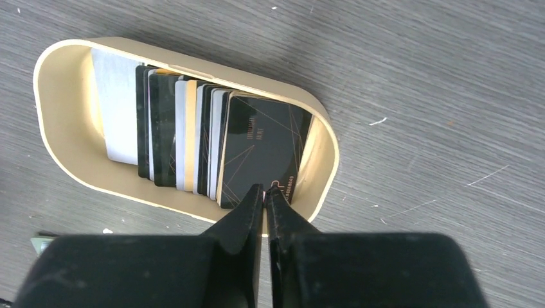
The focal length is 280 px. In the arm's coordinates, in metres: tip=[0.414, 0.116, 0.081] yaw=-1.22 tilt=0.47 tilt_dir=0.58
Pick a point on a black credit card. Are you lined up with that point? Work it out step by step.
Black credit card: pixel (267, 122)
Where the gripper would land: (271, 157)
Offset right in the picture ~ -0.002 m
Offset up in the picture ~ 0.025 m
Picture right, in the arm's axes = (cos(yaw), sin(yaw)) = (cos(-1.22), sin(-1.22)) = (0.344, -0.939)
Picture up, in the arm's axes = (-sin(yaw), cos(yaw)) = (0.939, 0.344)
Move = offset right * picture right + offset up * picture up = -0.002 * (0.344, -0.939) + 0.025 * (0.939, 0.344) = (0.023, 0.010) m
Goal = tip + move = (0.414, 0.116) + (0.023, 0.010) = (0.437, 0.126) m
Distance to move = sqrt(0.023**2 + 0.010**2) = 0.025 m
Lined up (within 0.02 m)? 0.025 >= 0.02, so no
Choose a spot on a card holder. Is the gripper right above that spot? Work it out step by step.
Card holder: pixel (67, 99)
Where the gripper would land: (271, 157)
Offset right in the picture ~ -0.139 m
Offset up in the picture ~ 0.037 m
Picture right, in the arm's axes = (cos(yaw), sin(yaw)) = (cos(-1.22), sin(-1.22)) = (0.344, -0.939)
Picture up, in the arm's axes = (-sin(yaw), cos(yaw)) = (0.939, 0.344)
Move = offset right * picture right + offset up * picture up = -0.139 * (0.344, -0.939) + 0.037 * (0.939, 0.344) = (-0.013, 0.143) m
Goal = tip + move = (0.414, 0.116) + (-0.013, 0.143) = (0.401, 0.259) m
Distance to move = sqrt((-0.013)**2 + 0.143**2) = 0.144 m
Lined up (within 0.02 m)? 0.144 >= 0.02, so no
